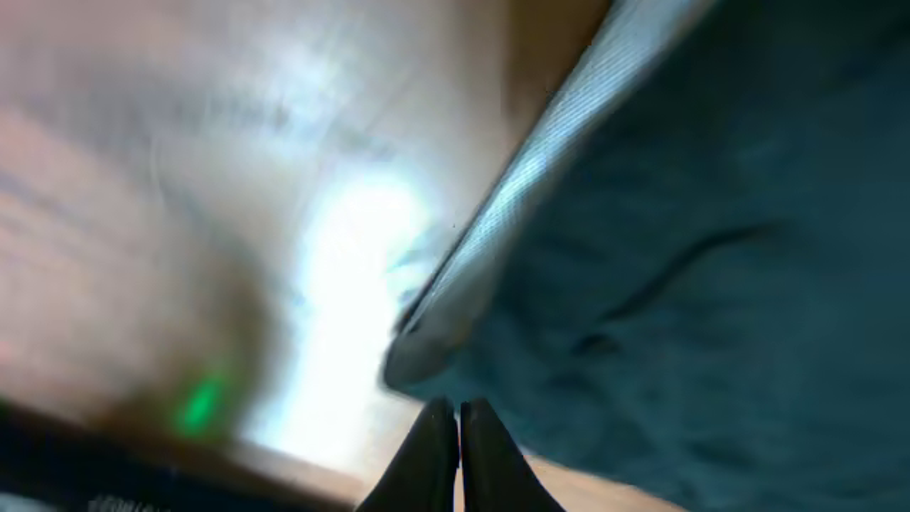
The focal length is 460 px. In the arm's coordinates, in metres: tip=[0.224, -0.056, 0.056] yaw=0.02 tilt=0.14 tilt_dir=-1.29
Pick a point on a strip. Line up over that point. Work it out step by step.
Strip: pixel (498, 229)
Going straight down, the gripper lands at: (449, 245)
Error right in the picture ≈ 0.016 m
Error up in the picture ≈ 0.008 m
Picture right, in the arm's axes = (cos(yaw), sin(yaw)) = (cos(0.02), sin(0.02)) = (1.000, 0.020)
Picture up, in the arm's axes = (-sin(yaw), cos(yaw)) = (-0.020, 1.000)
Move = error right × picture right + error up × picture up = 0.016 × (1.000, 0.020) + 0.008 × (-0.020, 1.000) = (0.016, 0.008) m
New position = tip + move = (0.224, -0.056) + (0.016, 0.008) = (0.240, -0.048) m
Length of the move = √(0.016² + 0.008²) = 0.018 m
Lined up before the move (within 0.02 m)? 0.018 < 0.02, so yes
